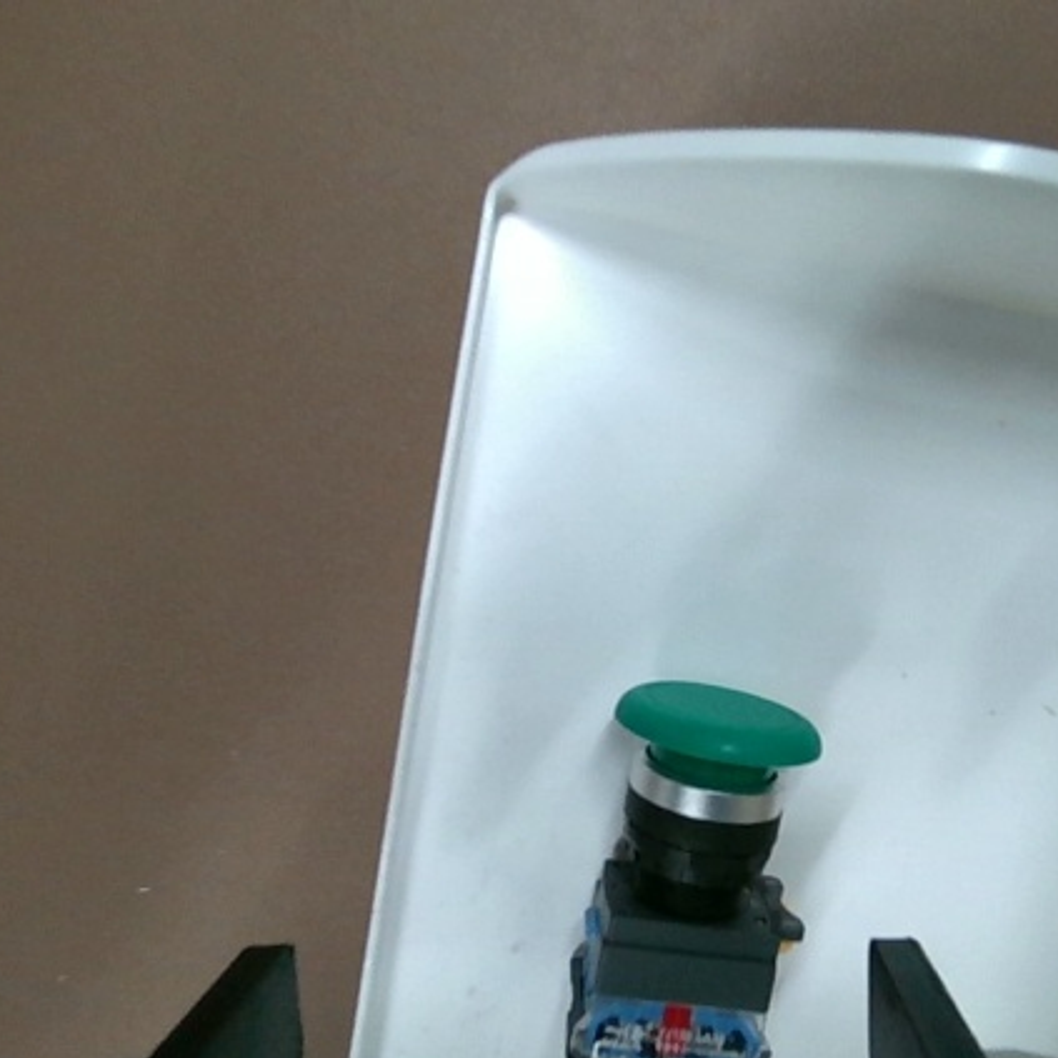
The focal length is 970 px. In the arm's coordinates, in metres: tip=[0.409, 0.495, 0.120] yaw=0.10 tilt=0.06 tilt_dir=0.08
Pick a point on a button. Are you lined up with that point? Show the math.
Button: pixel (701, 851)
Where the gripper would land: (581, 905)
Gap right in the picture ≈ 0.021 m
Gap up in the picture ≈ 0.014 m
Picture right, in the arm's axes = (cos(yaw), sin(yaw)) = (cos(0.10), sin(0.10)) = (0.995, 0.100)
Picture up, in the arm's axes = (-sin(yaw), cos(yaw)) = (-0.100, 0.995)
Move = gap right · picture right + gap up · picture up = 0.021 · (0.995, 0.100) + 0.014 · (-0.100, 0.995) = (0.019, 0.016) m
New position = tip + move = (0.409, 0.495) + (0.019, 0.016) = (0.428, 0.511) m
Length of the move = √(0.019² + 0.016²) = 0.025 m
Lined up (within 0.02 m)? 0.025 ≥ 0.02, so no
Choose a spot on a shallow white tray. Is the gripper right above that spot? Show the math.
Shallow white tray: pixel (438, 626)
Where the gripper would land: (581, 905)
Gap right in the picture ≈ -0.027 m
Gap up in the picture ≈ 0.052 m
Picture right, in the arm's axes = (cos(yaw), sin(yaw)) = (cos(0.10), sin(0.10)) = (0.995, 0.100)
Picture up, in the arm's axes = (-sin(yaw), cos(yaw)) = (-0.100, 0.995)
Move = gap right · picture right + gap up · picture up = -0.027 · (0.995, 0.100) + 0.052 · (-0.100, 0.995) = (-0.032, 0.049) m
New position = tip + move = (0.409, 0.495) + (-0.032, 0.049) = (0.377, 0.544) m
Length of the move = √((-0.032)² + 0.049²) = 0.059 m
Lined up (within 0.02 m)? 0.059 ≥ 0.02, so no
